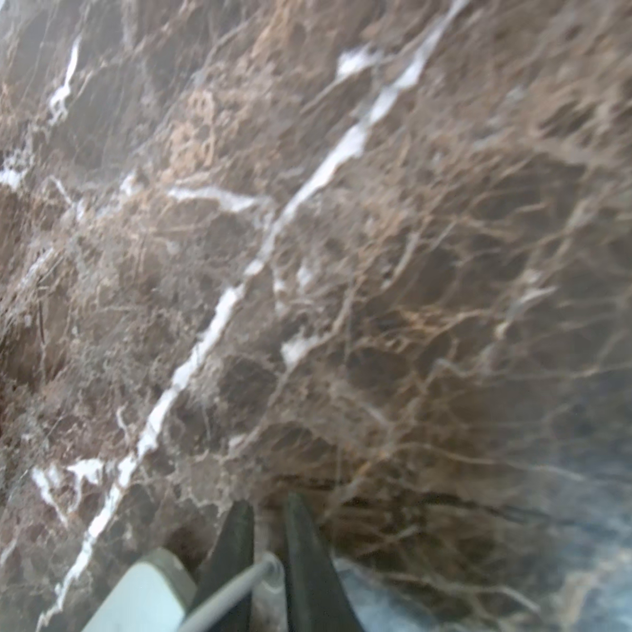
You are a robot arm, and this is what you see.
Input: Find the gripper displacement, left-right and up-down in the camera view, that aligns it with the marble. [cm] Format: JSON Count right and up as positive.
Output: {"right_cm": 2.3, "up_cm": 6.0}
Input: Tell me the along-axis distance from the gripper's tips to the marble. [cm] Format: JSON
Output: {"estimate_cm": 2.5}
